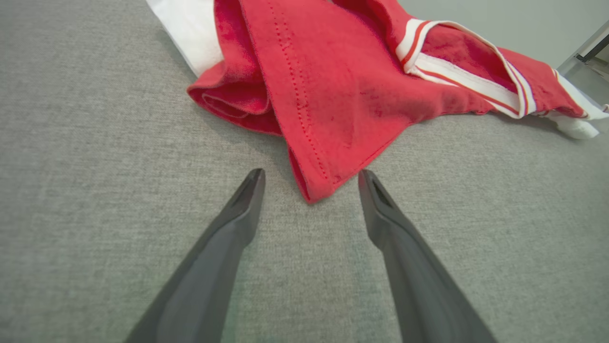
proximity winner the point at (203, 218) vs the point at (201, 123): The point at (203, 218).
the point at (526, 121) z distance from camera: 8.8in.
distance to the point at (120, 20) minus distance to the point at (147, 225): 2.7in.
the point at (120, 201) camera depth: 3.7in.
the point at (296, 223) range from camera: 4.3in.
the point at (203, 218) / the point at (120, 20) distance: 6.7in.
